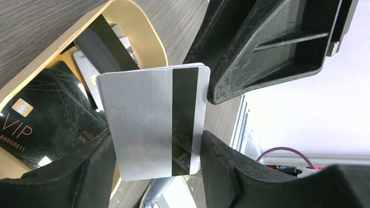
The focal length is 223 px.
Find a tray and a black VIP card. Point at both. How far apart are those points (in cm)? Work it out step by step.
Tray: at (143, 22), depth ≈ 22.8 cm
Black VIP card: at (40, 120), depth ≈ 15.7 cm
Offset across the image ≈ 11.7 cm
Depth offset = 22.8 - 15.7 = 7.1 cm
Distance = √(offset across the image² + depth offset²) = √(11.7² + 7.1²) = 13.7 cm
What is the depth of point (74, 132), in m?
0.177
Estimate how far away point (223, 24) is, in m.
0.136
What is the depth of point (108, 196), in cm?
12.0
